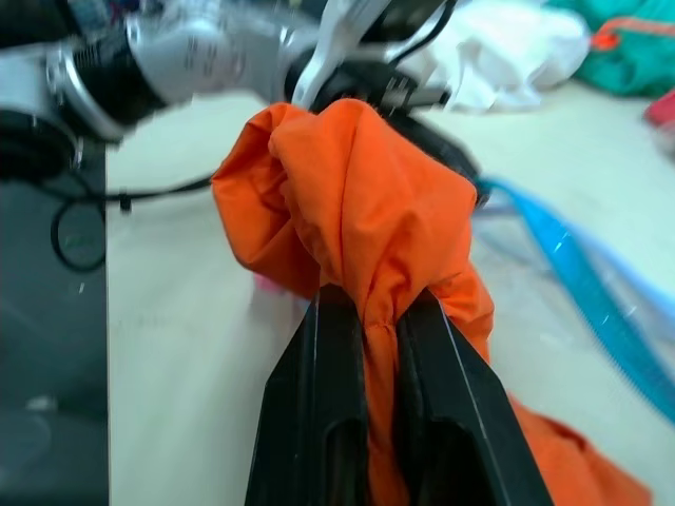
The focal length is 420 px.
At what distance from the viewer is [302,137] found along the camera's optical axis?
9.4 centimetres

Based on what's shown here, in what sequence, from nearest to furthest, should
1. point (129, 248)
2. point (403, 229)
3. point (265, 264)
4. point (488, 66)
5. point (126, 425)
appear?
point (403, 229), point (265, 264), point (126, 425), point (129, 248), point (488, 66)

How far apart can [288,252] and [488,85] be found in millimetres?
498

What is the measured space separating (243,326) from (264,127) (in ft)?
0.591

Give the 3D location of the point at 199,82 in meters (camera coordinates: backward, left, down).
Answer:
(-0.265, 0.085, -0.109)

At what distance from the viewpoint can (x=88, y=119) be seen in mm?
265

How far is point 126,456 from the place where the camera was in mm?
210

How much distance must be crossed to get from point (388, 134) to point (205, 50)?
19.6cm

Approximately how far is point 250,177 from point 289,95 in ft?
0.472

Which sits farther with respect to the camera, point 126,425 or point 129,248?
point 129,248

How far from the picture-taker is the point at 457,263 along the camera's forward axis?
87mm

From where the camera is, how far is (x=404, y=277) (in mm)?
75

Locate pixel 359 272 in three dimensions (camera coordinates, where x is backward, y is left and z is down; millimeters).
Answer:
(-74, -5, 3)

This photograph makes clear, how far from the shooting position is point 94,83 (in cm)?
25.3

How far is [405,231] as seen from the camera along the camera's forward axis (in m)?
0.077

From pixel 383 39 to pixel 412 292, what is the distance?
6.83 inches

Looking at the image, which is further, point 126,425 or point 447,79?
point 447,79

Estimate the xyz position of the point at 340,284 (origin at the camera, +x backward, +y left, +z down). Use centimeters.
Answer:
(-7.9, -0.1, 0.6)

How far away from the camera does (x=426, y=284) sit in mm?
77

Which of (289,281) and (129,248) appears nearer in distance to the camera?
(289,281)

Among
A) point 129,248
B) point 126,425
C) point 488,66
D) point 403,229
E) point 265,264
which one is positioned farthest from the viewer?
point 488,66

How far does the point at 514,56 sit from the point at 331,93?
383mm

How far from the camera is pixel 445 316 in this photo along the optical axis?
0.230 ft
